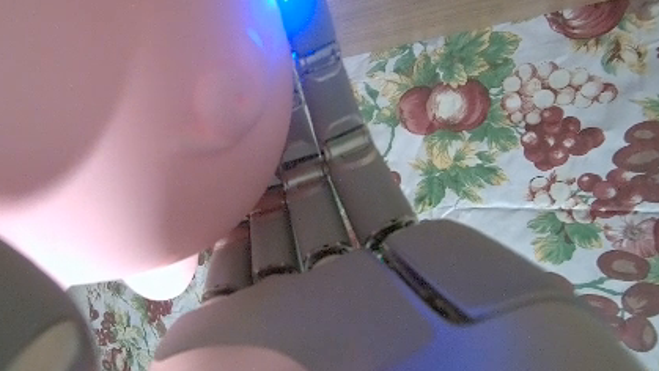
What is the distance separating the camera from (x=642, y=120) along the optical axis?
395mm

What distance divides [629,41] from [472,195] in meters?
0.187

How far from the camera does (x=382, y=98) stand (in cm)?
47.4

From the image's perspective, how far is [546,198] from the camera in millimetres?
419

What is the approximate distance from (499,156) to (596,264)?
0.129m

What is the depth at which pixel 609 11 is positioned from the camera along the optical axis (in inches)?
15.99

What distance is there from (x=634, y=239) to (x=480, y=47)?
226 mm

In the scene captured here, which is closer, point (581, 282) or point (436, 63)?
point (581, 282)

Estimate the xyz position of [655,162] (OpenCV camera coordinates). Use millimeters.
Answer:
(290, -19, 392)

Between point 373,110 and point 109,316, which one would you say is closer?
point 373,110

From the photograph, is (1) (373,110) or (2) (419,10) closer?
(2) (419,10)

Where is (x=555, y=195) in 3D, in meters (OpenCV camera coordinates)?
(0.225, 0.010, 0.416)

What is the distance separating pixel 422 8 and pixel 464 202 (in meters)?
0.202

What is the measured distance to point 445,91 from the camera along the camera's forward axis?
45.0cm

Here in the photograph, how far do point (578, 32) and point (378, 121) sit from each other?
20.6cm

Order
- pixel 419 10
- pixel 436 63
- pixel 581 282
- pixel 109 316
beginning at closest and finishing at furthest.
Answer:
pixel 419 10
pixel 581 282
pixel 436 63
pixel 109 316

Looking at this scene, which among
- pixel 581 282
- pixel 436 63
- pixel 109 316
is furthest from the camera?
pixel 109 316

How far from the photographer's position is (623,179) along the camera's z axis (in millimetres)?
399

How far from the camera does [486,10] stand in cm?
39.0

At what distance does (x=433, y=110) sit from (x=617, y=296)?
0.240 m

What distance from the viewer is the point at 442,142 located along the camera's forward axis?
452mm

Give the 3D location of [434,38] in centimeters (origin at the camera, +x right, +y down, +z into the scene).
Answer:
(11.9, -16.1, 45.2)

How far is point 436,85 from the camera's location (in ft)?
1.485
